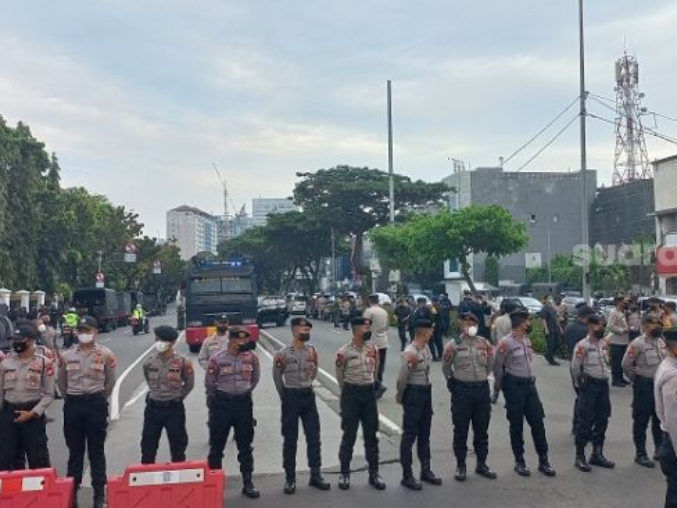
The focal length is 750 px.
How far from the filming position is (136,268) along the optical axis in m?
67.9

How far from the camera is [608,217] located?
194ft

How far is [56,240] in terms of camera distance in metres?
48.9

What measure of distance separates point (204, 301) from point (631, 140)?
5808cm

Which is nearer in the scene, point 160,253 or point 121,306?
point 121,306

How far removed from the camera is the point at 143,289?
3113 inches

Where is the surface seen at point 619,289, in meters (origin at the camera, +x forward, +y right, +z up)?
(47.66, 17.98, -2.27)

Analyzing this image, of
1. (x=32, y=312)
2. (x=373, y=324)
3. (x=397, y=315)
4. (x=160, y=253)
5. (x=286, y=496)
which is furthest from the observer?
(x=160, y=253)

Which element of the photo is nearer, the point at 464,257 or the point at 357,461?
the point at 357,461

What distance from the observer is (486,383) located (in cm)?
806

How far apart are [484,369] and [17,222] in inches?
1651

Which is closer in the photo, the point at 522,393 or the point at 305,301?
the point at 522,393

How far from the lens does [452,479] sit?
7.96m

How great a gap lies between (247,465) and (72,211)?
45212 mm

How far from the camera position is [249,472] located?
24.7 feet

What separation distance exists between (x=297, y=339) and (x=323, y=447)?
86.5 inches

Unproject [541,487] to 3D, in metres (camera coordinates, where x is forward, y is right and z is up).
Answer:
(7.59, 2.07, -2.38)

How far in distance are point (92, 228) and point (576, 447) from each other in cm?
5129

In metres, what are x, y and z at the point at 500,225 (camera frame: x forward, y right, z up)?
(28.37, 6.15, 1.08)

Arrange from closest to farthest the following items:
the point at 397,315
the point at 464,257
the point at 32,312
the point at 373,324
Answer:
the point at 373,324
the point at 397,315
the point at 32,312
the point at 464,257

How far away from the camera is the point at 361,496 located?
744 cm

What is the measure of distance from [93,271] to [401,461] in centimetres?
5577

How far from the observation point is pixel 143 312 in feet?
120
